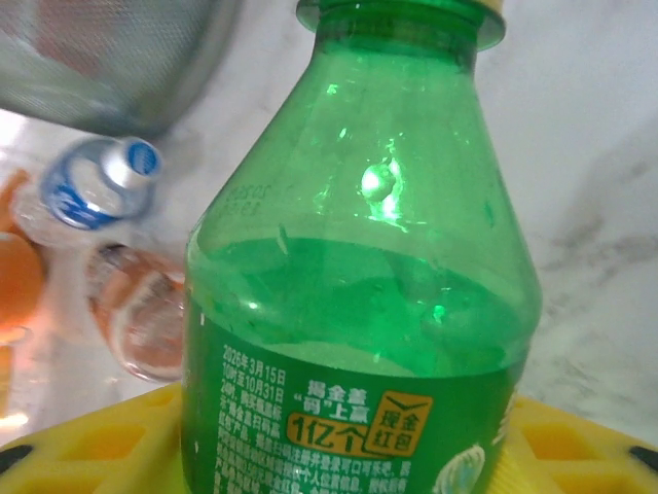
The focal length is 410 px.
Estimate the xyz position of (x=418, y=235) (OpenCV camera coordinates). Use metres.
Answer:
(0.013, -0.002, 0.058)

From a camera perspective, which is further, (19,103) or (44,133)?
(44,133)

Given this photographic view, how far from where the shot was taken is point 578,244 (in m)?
0.141

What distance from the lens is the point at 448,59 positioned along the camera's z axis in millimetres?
66

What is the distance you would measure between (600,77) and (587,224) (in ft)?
0.176

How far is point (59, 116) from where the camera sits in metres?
0.287

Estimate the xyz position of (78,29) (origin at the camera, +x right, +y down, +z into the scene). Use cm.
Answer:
(-14.3, -12.6, 22.9)

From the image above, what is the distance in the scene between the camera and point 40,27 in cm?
22.1

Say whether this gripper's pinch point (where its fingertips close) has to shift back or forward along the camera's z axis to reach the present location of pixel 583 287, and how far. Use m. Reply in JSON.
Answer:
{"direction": "forward", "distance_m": 0.045}

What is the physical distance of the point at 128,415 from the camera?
0.243ft

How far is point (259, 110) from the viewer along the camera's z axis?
0.256m

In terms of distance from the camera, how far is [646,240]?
0.130 meters

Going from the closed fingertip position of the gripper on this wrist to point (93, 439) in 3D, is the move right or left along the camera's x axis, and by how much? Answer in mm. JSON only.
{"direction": "left", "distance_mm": 42}

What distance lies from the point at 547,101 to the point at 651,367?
9.9 centimetres

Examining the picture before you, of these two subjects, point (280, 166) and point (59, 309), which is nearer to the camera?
point (280, 166)

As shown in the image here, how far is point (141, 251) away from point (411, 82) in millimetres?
238

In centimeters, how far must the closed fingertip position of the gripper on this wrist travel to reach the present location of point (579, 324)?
9.7

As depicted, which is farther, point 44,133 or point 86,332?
point 44,133

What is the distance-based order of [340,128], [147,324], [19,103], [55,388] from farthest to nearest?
[55,388] > [19,103] > [147,324] > [340,128]

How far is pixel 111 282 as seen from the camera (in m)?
0.224

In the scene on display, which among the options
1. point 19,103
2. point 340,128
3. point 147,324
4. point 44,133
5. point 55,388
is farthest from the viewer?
point 44,133

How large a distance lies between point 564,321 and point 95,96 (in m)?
0.300

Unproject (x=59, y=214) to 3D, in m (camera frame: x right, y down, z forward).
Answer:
(-0.200, -0.027, 0.297)

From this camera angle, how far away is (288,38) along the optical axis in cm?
24.9

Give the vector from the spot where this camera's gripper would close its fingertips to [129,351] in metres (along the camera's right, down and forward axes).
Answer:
(-0.098, 0.013, 0.102)

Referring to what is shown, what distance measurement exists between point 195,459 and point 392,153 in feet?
0.187

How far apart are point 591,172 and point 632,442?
10.5 centimetres
